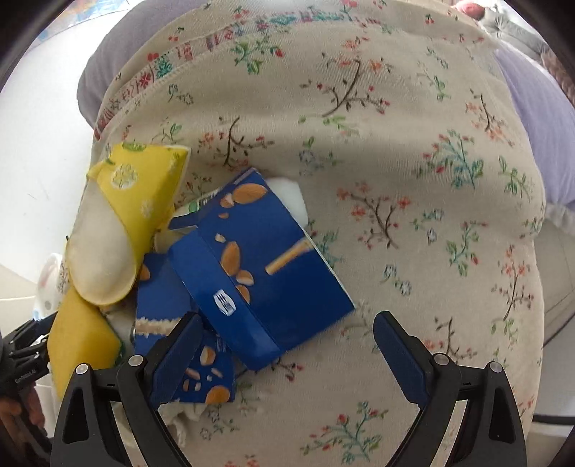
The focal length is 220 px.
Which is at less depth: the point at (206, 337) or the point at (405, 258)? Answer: The point at (206, 337)
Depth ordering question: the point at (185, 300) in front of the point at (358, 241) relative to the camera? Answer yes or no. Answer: Yes
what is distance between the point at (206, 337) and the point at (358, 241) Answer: About 11.4 cm
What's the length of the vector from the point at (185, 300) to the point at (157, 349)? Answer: About 3.8 cm
